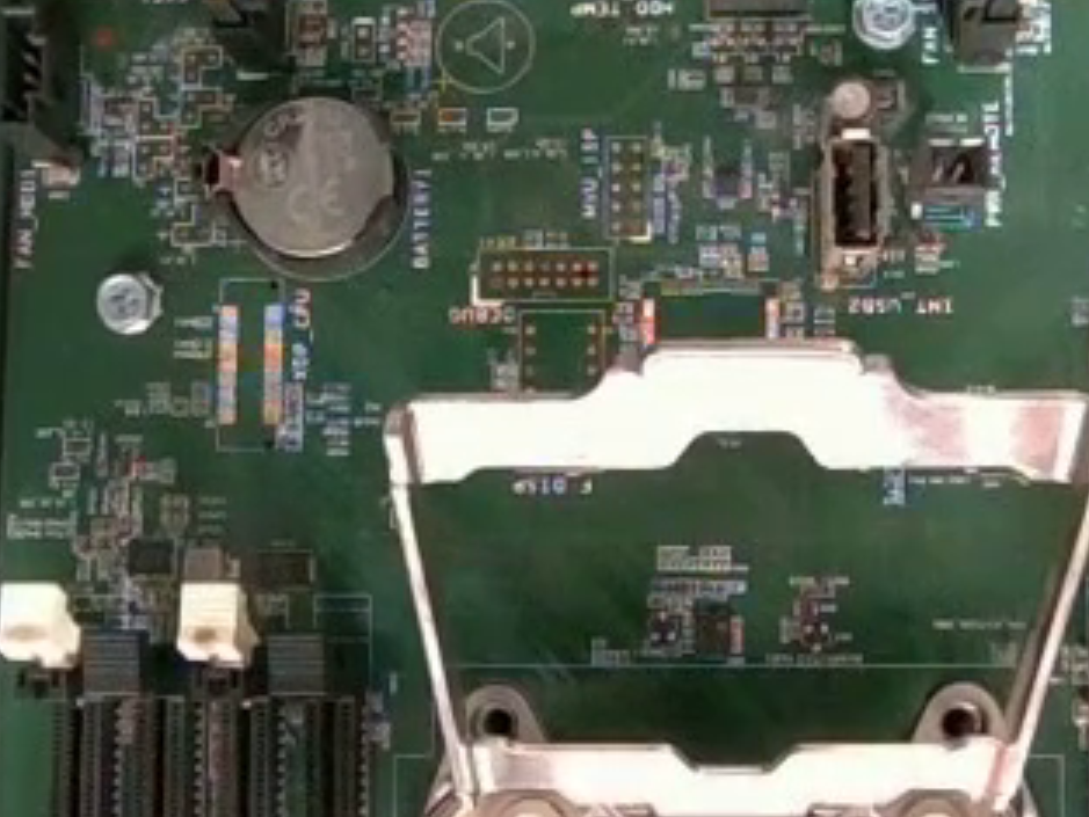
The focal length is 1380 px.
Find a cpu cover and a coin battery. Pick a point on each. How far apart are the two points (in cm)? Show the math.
Cpu cover: at (739, 411), depth ≈ 16.8 cm
Coin battery: at (311, 182), depth ≈ 16.7 cm
Offset in the image plane ≈ 5.9 cm
Depth offset = 16.8 − 16.7 = 0.1 cm
Straight-line distance = √(offset in the image plane² + depth offset²) = √(5.9² + 0.1²) = 5.9 cm
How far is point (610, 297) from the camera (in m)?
0.171
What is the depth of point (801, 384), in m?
0.165
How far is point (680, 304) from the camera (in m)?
0.170
